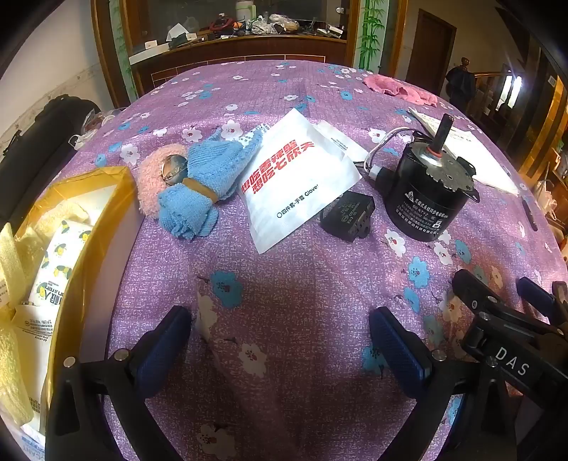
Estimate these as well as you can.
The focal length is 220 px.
Question: Is the pink towel at (400, 90) set back farther from the camera than the pink fluffy keychain at (153, 177)?
Answer: yes

Question: What is the distance between the camera and point (211, 207)? Answer in a sentence.
Answer: The photo places point (211, 207) at a depth of 5.4 inches.

Question: How far back from the lens is the black motor at (430, 190)? Answer in a sentence.
Answer: The camera's distance to the black motor at (430, 190) comes out to 4.4 inches.

Question: Find the depth of the small black capacitor at (347, 216). Answer in a sentence.
Answer: In camera coordinates, the small black capacitor at (347, 216) has a depth of 5.2 inches.

Question: Can you tell me which is farther away, point (383, 90) or the rolled blue knit cloth at (202, 181)? Answer in a sentence.
Answer: Of point (383, 90) and the rolled blue knit cloth at (202, 181), the one sitting further away is point (383, 90).

Question: In the actual world, the black motor at (430, 190) is how far from the pink fluffy keychain at (153, 177)? Answer in a sentence.
Answer: The distance separating the black motor at (430, 190) and the pink fluffy keychain at (153, 177) is roughly 7.2 inches.

Question: Please report the distance between the lens and the white glove packet at (295, 177). Answer in a sentence.
Answer: Seen from the camera, the white glove packet at (295, 177) lies at a depth of 5.0 inches.

Question: Say how far the rolled blue knit cloth at (202, 181) is from the small black capacitor at (347, 216). Answer in a sentence.
Answer: The segment joining the rolled blue knit cloth at (202, 181) and the small black capacitor at (347, 216) has a length of 3.6 inches.

